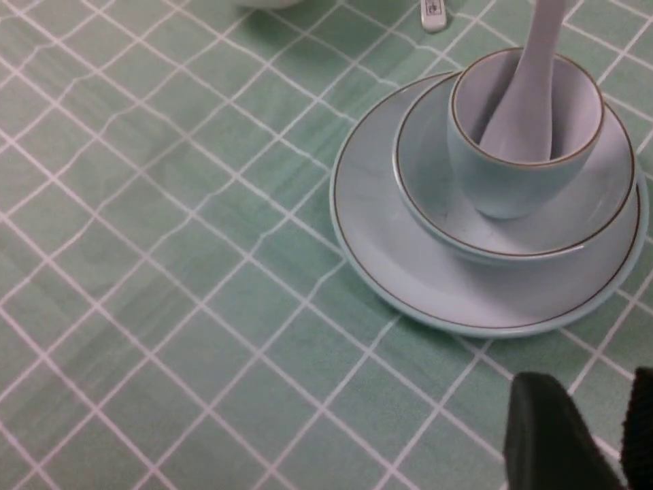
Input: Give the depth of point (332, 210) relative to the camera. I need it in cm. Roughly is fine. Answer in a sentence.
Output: Along the camera's viewing axis, point (332, 210) is 36 cm out.
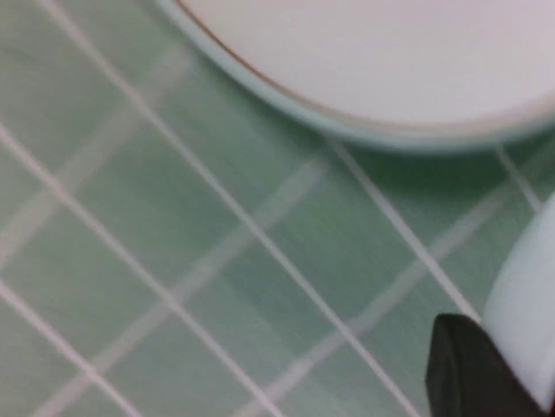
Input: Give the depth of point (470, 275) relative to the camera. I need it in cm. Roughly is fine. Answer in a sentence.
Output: Along the camera's viewing axis, point (470, 275) is 18 cm out.
